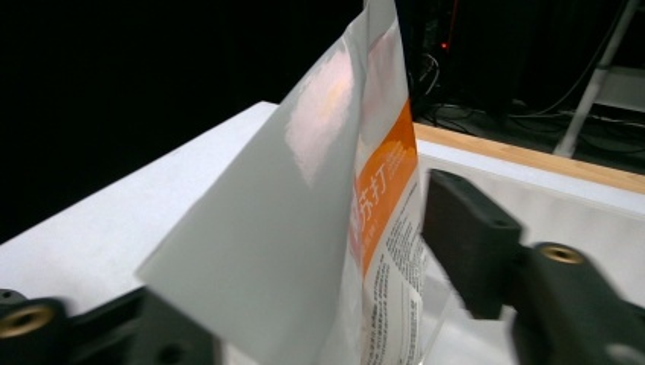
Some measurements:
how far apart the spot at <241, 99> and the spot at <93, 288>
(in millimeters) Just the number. 1178
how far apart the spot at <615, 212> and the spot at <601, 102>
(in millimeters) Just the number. 1488
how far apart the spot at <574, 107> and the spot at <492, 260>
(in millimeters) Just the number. 1948
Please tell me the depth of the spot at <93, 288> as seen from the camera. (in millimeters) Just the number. 255
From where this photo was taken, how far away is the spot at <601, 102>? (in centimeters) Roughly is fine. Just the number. 126
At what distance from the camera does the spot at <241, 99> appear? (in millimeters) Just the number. 1346
